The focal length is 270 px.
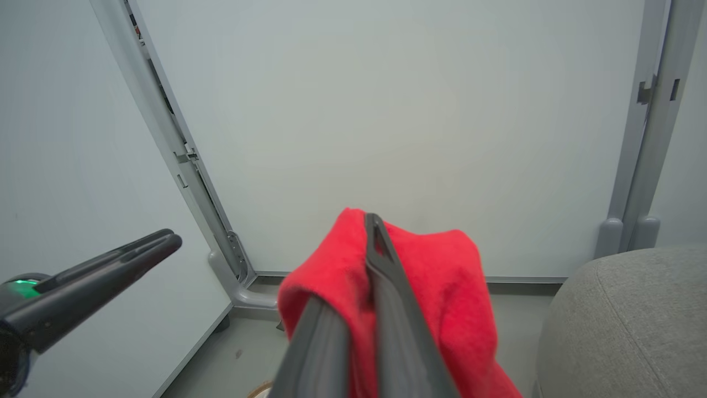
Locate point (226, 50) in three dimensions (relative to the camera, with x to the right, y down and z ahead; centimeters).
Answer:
(-27.1, -31.3, 56.5)

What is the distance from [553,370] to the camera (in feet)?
1.118

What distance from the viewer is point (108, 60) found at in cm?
49.9

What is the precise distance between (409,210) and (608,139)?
0.395m

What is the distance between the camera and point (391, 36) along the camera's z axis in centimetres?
48.6

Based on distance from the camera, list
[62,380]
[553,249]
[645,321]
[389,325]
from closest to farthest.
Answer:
[389,325] → [645,321] → [62,380] → [553,249]

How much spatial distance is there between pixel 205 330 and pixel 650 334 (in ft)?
2.677

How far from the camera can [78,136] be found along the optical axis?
1.479 ft

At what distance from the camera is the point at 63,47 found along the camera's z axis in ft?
1.413

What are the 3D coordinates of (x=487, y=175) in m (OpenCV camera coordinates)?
(0.279, -0.046, 0.560)

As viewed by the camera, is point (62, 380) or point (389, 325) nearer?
point (389, 325)

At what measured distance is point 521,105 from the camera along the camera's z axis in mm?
490

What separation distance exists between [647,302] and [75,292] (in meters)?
0.459

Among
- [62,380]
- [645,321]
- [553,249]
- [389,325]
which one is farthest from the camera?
[553,249]

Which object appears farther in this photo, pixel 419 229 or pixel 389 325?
pixel 419 229

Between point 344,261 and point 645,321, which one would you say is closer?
point 344,261

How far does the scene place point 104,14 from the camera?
488 mm

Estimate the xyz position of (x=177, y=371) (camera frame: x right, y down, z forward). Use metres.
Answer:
(-0.404, 0.399, 0.600)

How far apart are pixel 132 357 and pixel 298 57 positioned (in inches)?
26.95

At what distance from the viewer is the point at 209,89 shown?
2.039 feet

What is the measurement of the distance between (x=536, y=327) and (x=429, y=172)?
1.396ft

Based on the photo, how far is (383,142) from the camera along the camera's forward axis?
0.585 metres

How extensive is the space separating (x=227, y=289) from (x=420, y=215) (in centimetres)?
56.1
